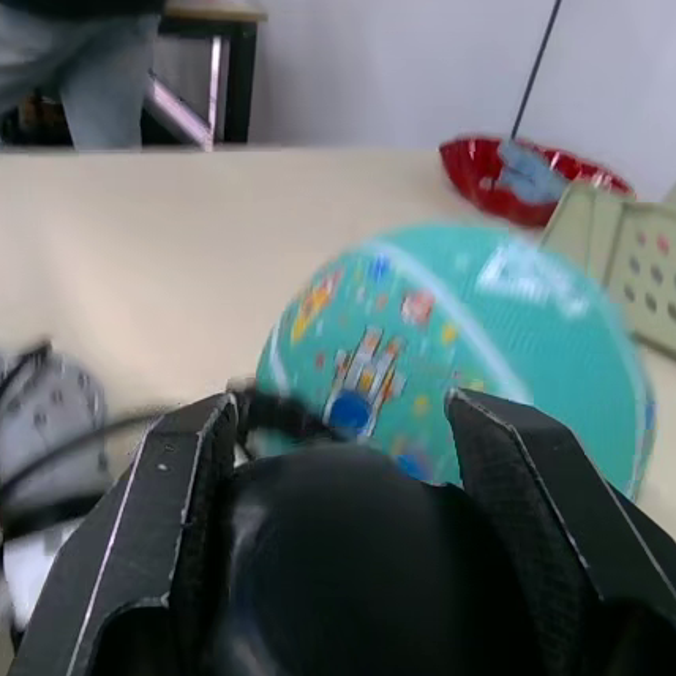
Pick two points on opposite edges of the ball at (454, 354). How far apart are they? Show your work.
Real size ≈ 14.5 cm
Opposite edges: (266, 341), (643, 368)
Size in pixels = √((643 - 266)² + (368 - 341)²) = 378 px
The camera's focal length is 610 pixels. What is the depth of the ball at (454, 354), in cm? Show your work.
Depth = focal length · real size / size in pixels = 610 · 14.5 / 378 = 23.4 cm
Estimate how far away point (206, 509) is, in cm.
7.1
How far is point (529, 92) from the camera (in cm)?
92.5
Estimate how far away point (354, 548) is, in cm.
6.9
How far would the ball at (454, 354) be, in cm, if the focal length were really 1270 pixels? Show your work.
Depth = focal length · real size / size in pixels = 1270 · 14.5 / 378 = 48.7 cm
